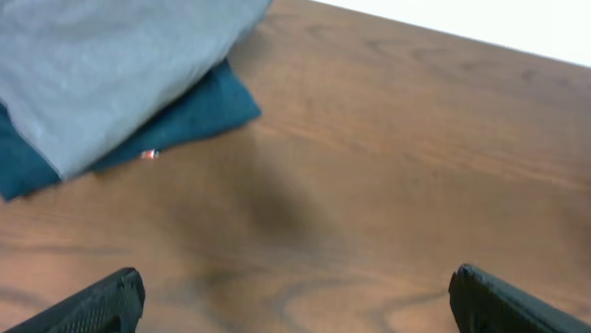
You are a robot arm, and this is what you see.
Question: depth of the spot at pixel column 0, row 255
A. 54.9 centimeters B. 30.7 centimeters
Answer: B.

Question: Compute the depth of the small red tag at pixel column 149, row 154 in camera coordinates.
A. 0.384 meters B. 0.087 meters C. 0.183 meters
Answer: A.

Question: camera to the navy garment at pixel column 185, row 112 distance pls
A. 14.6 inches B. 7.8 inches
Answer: A.

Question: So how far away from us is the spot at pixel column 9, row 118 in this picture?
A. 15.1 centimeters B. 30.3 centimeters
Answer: B.

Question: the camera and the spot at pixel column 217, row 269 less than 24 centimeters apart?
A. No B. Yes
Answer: A.

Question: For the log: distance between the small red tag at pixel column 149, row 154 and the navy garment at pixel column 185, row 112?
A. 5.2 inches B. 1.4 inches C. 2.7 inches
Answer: C.

